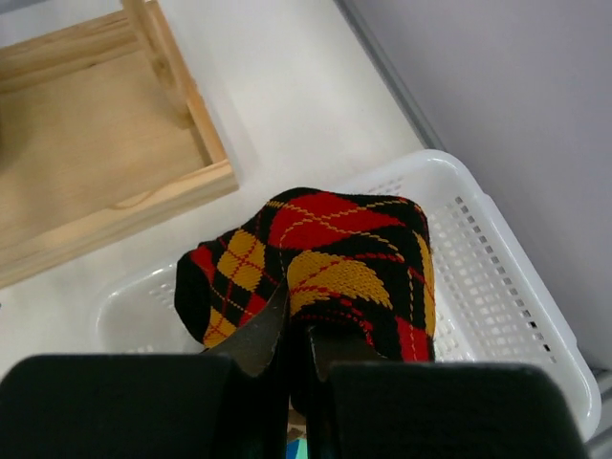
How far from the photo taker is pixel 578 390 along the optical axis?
292 millimetres

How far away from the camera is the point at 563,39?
29.9 cm

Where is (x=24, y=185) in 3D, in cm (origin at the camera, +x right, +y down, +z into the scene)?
(-31.2, -5.3, 41.1)

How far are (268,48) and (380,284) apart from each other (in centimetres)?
45.8

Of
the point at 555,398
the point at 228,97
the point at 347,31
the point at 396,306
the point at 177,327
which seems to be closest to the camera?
the point at 555,398

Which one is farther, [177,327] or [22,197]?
[22,197]

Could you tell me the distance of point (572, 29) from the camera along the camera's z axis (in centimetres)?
29.1

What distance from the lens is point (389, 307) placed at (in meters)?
0.104

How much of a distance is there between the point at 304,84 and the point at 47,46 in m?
0.291

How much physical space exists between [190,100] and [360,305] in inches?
14.31

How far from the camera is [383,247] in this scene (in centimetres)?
11.4

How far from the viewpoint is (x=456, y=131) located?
45.8 cm

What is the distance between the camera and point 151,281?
300 mm

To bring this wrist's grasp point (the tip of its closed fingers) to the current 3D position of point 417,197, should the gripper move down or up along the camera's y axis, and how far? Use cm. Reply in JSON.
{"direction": "up", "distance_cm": 5.5}

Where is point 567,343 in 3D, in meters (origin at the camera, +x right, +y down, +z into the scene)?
(0.211, 0.089, 0.298)

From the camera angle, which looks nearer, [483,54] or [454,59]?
[483,54]

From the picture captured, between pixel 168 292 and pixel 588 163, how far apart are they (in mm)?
382

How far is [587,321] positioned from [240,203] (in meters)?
0.399

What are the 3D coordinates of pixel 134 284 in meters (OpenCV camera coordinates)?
(-0.135, 0.041, 0.294)

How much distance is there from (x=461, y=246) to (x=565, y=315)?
17.8cm

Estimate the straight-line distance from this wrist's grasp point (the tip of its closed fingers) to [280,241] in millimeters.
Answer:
22

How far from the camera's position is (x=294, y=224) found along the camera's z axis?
13.3 centimetres

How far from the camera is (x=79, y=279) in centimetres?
39.2

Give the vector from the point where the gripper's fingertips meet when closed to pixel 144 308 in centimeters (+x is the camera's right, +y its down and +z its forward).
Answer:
(-13.4, 4.5, 17.0)

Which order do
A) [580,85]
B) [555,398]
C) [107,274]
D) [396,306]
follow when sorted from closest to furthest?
1. [555,398]
2. [396,306]
3. [580,85]
4. [107,274]

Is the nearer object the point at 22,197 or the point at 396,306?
the point at 396,306

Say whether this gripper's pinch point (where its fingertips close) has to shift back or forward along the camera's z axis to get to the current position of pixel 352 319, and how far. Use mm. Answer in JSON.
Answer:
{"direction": "back", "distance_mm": 51}
